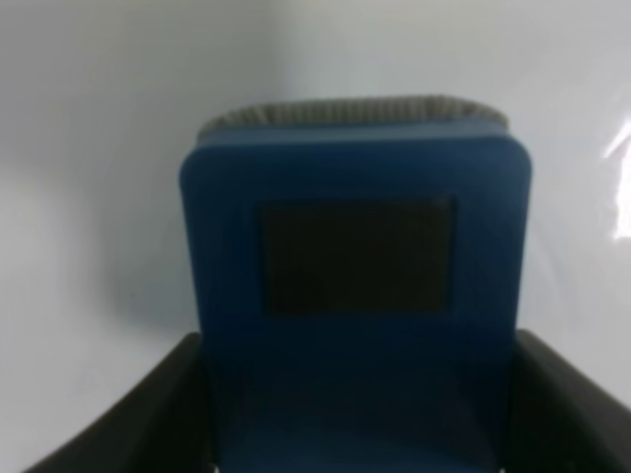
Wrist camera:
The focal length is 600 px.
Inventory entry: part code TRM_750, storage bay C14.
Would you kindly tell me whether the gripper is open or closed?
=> Partly open, with an object between its fingers
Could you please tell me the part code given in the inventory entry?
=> TRM_750
What's the range from the camera to the eraser seen at [356, 287]?
=> 9.6 centimetres
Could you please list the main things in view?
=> A dark blue block-like object, dark gripper fingers, a pale glossy surface
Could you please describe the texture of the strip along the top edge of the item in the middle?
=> Fine ribbed lines
